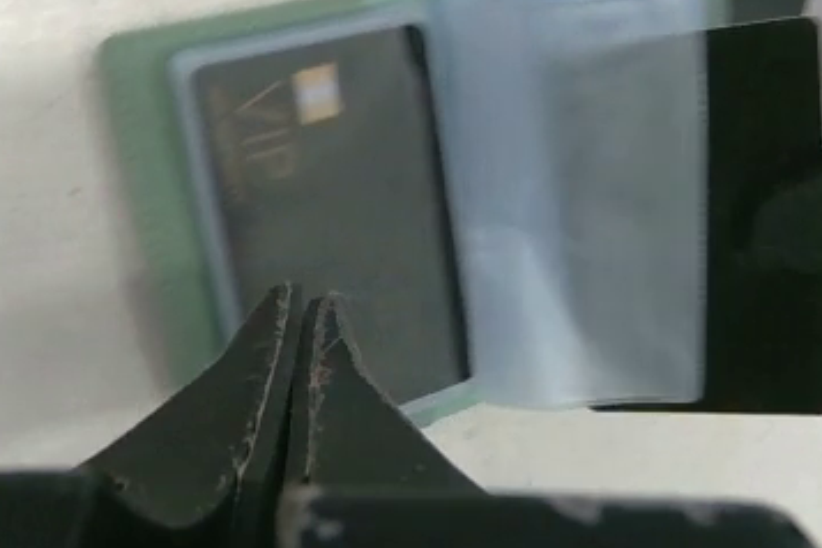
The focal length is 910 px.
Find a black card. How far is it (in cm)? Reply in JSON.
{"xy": [321, 130], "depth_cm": 19.7}
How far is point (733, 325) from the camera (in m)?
0.188
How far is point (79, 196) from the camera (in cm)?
18.4
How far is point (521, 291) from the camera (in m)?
0.210
